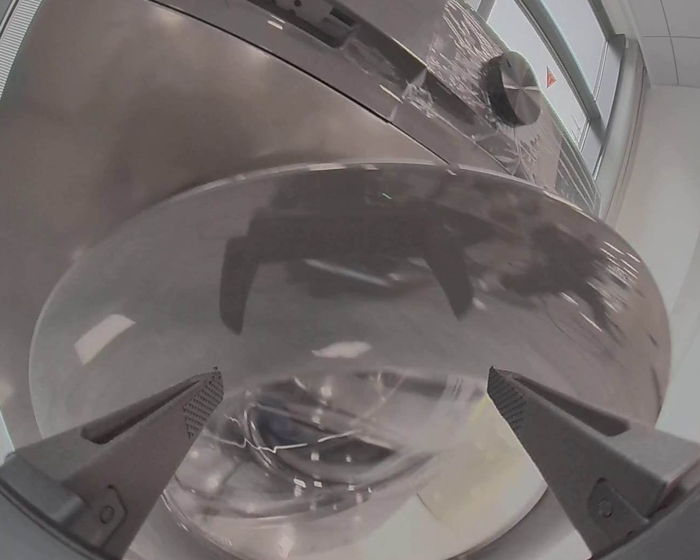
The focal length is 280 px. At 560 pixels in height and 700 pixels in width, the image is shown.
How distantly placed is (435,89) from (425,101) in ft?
0.033

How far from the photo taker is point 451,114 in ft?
0.511

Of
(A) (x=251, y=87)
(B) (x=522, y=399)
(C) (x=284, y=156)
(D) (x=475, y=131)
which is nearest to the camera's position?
(B) (x=522, y=399)

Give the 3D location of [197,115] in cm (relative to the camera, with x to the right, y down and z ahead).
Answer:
(-7.5, -7.8, 11.1)

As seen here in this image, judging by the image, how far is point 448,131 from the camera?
0.162 m

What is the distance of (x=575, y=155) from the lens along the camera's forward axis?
0.244m

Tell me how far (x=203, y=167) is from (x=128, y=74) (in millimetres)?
61

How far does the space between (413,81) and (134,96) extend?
152mm

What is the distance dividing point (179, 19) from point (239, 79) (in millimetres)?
44

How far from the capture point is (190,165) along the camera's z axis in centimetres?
12.2

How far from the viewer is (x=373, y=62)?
12.5cm

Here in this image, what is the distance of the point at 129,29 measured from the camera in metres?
0.077

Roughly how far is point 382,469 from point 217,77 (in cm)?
46.1

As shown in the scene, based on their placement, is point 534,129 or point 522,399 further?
point 534,129

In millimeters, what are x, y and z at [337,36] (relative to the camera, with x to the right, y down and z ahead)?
(-7, -127, 114)

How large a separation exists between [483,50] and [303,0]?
5.20 inches

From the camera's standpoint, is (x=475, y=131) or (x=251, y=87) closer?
(x=251, y=87)

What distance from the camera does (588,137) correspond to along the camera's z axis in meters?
1.487

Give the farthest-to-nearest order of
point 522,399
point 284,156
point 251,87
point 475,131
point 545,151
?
1. point 545,151
2. point 475,131
3. point 284,156
4. point 251,87
5. point 522,399

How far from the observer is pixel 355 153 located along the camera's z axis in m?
0.151

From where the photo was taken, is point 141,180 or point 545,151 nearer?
point 141,180

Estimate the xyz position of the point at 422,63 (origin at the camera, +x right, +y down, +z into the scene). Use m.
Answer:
(0.043, -0.124, 0.130)

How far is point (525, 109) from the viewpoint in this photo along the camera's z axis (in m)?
0.165
